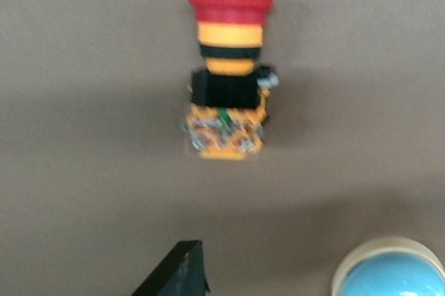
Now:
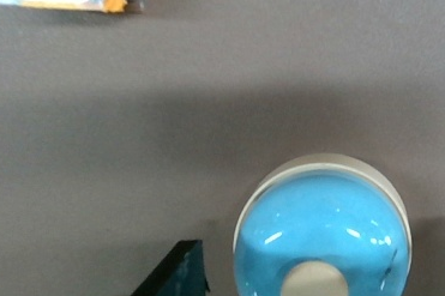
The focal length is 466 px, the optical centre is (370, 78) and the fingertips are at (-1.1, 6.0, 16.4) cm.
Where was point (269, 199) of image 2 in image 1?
[361, 276]
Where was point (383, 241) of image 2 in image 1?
out of view
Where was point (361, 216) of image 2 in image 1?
[423, 286]
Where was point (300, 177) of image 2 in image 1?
[379, 260]
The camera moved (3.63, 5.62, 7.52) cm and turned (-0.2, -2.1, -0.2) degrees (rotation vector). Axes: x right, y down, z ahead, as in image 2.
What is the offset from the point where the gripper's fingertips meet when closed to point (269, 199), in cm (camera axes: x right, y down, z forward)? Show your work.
Same point in image 1: (361, 276)
Lens distortion: small
With the camera's turn undone = (361, 276) rotated by (0.2, 2.1, 0.2) degrees = (377, 274)
Parallax in x = 377 - 269 = 108 px
Pixels from centre = 377 - 370 = 7 px
Depth = (focal length * move right - pixels from centre * move ahead) / parallax = (466 * 3.63 - 7 * 7.52) / 108 = (1691.58 - 52.64) / 108 = 1638.94 / 108 = 15.2 cm
Right of the camera = (x - centre x) * depth / focal length = (269 - 370) * 15.2 / 466 = -3.3 cm
Down from the camera = (y - centre y) * depth / focal length = (199 - 78) * 15.2 / 466 = 3.9 cm
From the fingertips = (right, down, depth) - fingertips = (-3.3, 3.9, 15.2) - (-1.1, 6.0, 16.4) = (-2.2, -2.1, -1.2) cm
Would the fingertips close on that exact spot? no
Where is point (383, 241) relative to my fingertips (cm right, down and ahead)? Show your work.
Same point in image 1: out of view, so can't triangulate
Depth ≈ 14.4 cm
Right of the camera = (x - centre x) * depth / focal length = (383 - 370) * 14.4 / 466 = 0.4 cm
Down from the camera = (y - centre y) * depth / focal length = (241 - 78) * 14.4 / 466 = 5.0 cm
From the fingertips = (right, down, depth) - fingertips = (0.4, 5.0, 14.4) - (-1.1, 6.0, 16.4) = (1.5, -1.0, -2.0) cm
Would the fingertips close on that exact spot? maybe
